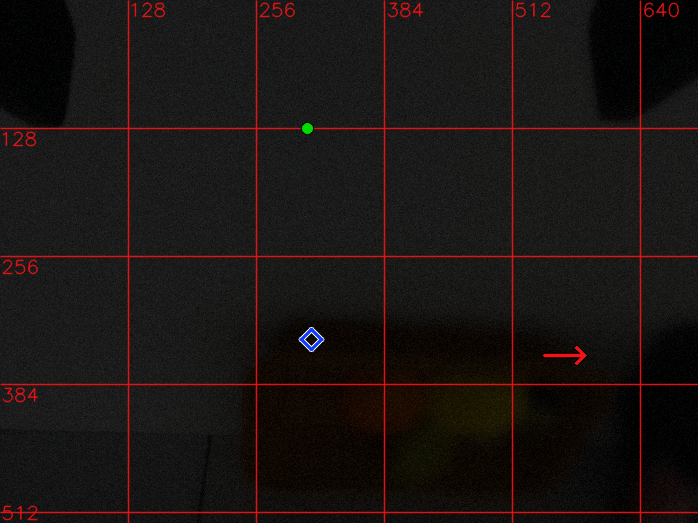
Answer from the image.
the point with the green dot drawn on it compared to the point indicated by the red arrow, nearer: the point with the green dot drawn on it
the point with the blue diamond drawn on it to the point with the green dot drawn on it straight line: 18.3 cm
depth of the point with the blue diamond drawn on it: 53.4 cm
